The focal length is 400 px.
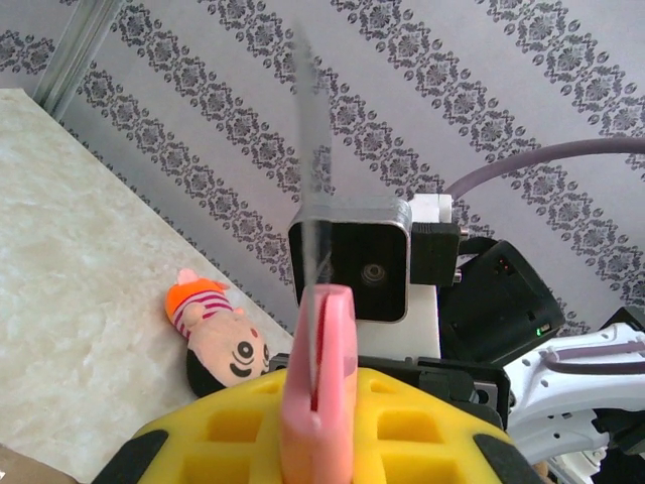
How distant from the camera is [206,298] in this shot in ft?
1.72

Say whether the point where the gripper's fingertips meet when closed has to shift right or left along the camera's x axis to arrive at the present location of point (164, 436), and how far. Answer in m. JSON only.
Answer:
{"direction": "left", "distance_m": 0.025}

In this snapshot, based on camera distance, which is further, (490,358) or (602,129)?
(602,129)

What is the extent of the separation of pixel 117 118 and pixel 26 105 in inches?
5.32

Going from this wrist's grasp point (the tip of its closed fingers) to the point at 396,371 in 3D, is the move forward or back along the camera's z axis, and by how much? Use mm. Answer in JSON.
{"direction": "forward", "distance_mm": 57}

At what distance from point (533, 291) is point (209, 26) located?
2.088 feet

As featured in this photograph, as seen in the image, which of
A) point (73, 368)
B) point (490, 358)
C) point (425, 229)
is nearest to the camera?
point (425, 229)

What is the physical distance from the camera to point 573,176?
0.60 m

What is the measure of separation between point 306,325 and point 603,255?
73.2 centimetres

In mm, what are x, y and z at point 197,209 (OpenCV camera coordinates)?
(-222, -68, 741)

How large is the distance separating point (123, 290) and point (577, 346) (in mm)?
519

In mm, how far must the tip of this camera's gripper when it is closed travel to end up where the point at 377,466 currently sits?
38

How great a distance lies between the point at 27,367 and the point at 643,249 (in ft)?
2.73

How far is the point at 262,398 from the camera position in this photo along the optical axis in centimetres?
7.5

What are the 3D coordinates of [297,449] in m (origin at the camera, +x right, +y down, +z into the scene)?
(-0.002, 0.027, 0.052)

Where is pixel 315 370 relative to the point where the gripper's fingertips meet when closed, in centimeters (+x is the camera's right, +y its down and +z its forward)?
(-0.1, -1.7, -3.8)

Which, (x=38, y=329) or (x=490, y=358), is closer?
(x=490, y=358)

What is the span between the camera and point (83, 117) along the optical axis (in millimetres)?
724

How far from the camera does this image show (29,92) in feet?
2.23

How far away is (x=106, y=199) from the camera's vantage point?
629mm

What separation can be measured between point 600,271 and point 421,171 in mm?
332

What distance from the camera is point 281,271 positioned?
0.75 meters

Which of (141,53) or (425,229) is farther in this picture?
(141,53)

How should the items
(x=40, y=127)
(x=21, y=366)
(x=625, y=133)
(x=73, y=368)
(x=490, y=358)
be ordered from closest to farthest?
(x=490, y=358) → (x=21, y=366) → (x=73, y=368) → (x=625, y=133) → (x=40, y=127)

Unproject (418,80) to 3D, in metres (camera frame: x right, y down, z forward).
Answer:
(0.155, -0.249, 0.596)

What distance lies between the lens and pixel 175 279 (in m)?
0.61

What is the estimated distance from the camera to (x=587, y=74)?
1.805 feet
